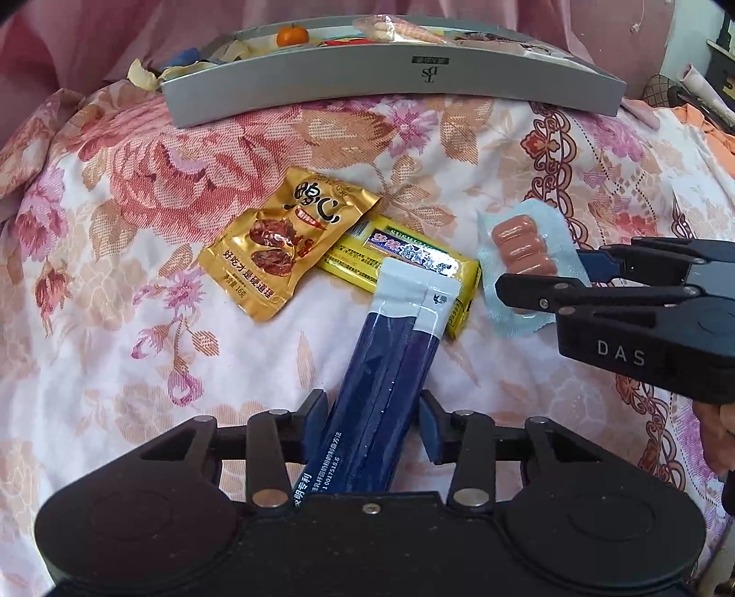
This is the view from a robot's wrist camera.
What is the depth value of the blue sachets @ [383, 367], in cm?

Depth: 14.9 cm.

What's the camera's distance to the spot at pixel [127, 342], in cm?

The depth is 16.9 cm.

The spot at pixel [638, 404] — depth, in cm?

Estimated at 15.7 cm.

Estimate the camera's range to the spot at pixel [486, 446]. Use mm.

Roughly 80 mm.

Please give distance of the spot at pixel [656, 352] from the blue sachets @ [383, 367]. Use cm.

Approximately 11.0 cm.

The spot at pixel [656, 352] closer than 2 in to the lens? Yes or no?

No

